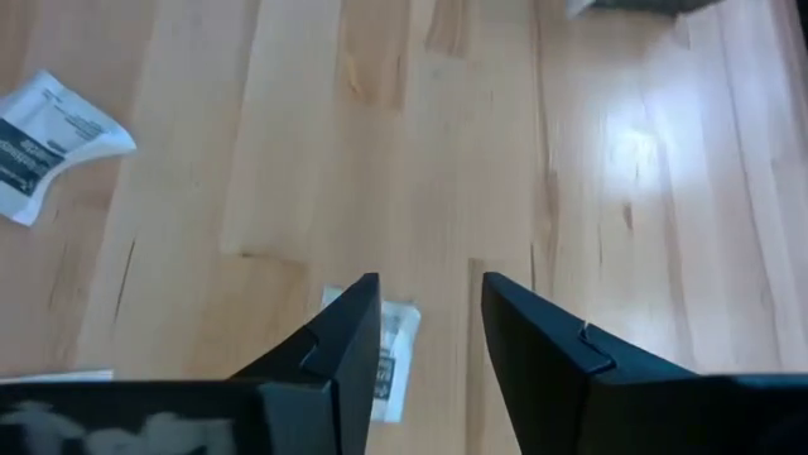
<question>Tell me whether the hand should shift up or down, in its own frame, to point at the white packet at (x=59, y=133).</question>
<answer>up</answer>
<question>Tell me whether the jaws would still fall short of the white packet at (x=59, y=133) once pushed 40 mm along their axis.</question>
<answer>yes</answer>
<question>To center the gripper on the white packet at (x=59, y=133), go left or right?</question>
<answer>left</answer>
